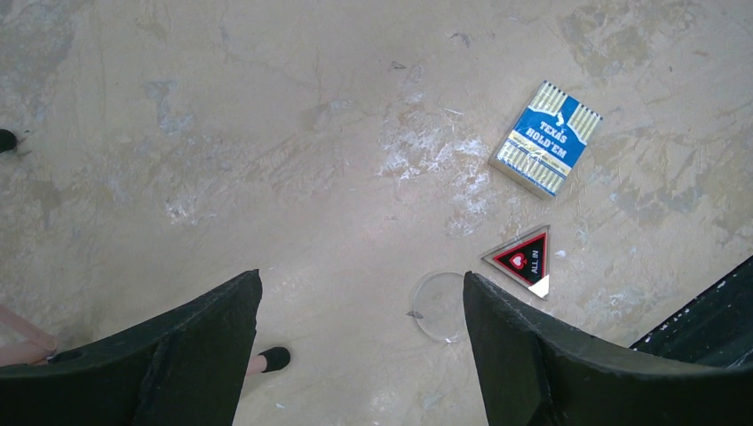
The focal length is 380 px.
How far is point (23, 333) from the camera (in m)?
0.293
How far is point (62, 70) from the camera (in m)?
0.361
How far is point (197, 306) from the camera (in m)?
0.103
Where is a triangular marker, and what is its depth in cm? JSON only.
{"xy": [519, 257], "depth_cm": 35.2}
